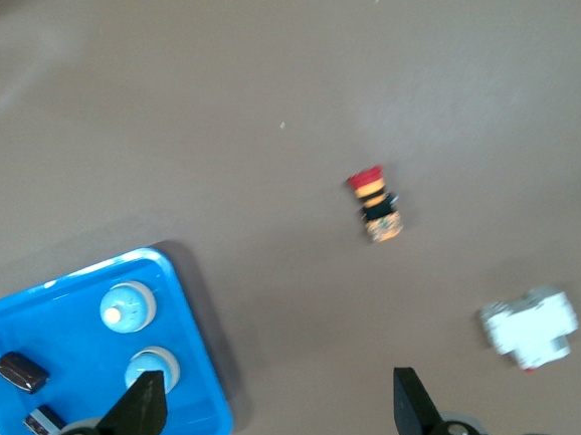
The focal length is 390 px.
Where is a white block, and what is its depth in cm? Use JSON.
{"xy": [530, 328], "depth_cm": 40.3}
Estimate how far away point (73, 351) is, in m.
0.520
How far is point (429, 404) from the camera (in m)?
0.120
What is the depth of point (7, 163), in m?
0.500
